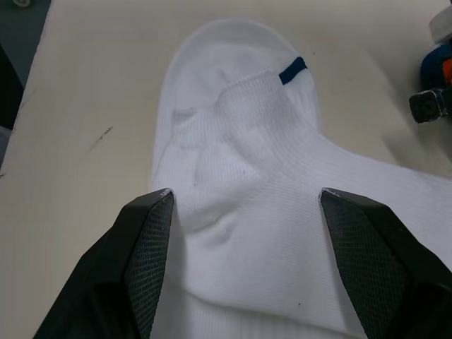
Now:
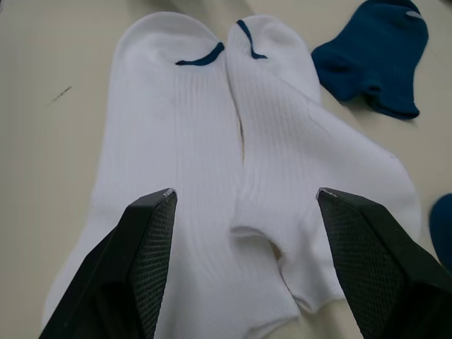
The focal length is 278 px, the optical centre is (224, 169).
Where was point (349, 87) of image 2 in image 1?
out of view
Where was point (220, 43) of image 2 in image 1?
[299, 58]
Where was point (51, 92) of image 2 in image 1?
[90, 133]
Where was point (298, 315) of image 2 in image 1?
out of view
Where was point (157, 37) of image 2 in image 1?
[217, 51]
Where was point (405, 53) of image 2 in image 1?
out of view
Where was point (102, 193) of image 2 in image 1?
hidden
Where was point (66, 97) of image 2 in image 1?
[105, 141]
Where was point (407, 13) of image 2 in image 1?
out of view
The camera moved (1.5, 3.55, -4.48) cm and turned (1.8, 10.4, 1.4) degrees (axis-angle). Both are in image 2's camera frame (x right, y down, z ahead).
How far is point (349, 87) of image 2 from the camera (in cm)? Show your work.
In image 1: out of view, so can't triangulate
Depth by eye ≈ 21.4 cm
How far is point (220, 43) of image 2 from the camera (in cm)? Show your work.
In image 1: (299, 58)
Lens distortion: small
With the camera's turn undone = (299, 58) rotated by (-1.8, -10.4, -1.4) degrees = (244, 70)
Disparity in y = 70 - 43 = 27 px
Pixels from centre = 70 - 169 = -99 px
Depth = (focal length * move down - pixels from centre * move ahead) / disparity = (278 * 3.55 - (-99) * (-4.48)) / 27 = (986.9 - 443.52) / 27 = 543.38 / 27 = 20.1 cm
